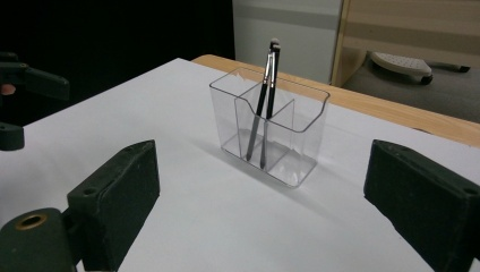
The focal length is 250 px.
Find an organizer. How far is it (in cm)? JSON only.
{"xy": [300, 136], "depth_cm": 24.0}
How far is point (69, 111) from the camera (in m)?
0.470
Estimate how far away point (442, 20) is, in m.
1.079
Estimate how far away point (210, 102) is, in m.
0.460
